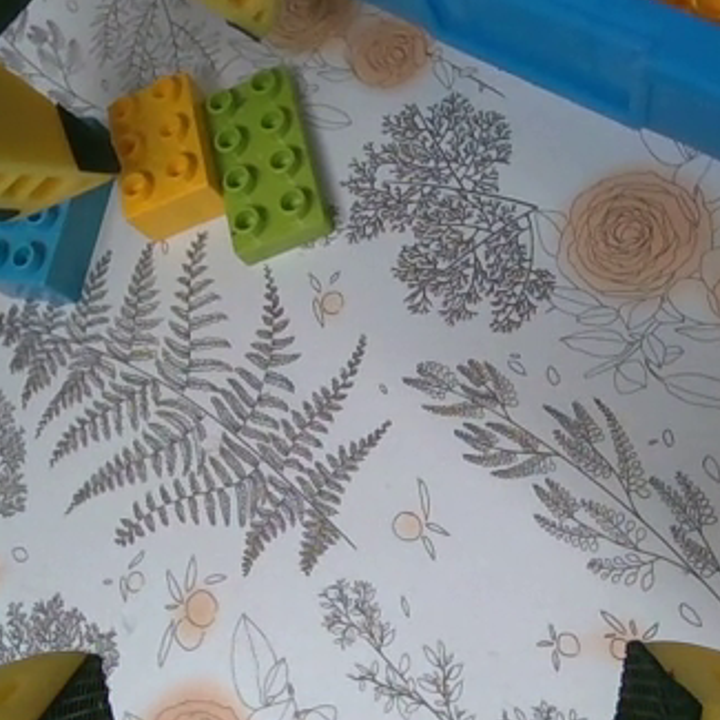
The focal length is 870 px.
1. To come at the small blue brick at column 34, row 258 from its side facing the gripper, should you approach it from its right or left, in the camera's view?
right
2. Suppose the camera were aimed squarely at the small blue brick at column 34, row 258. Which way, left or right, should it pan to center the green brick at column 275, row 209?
right
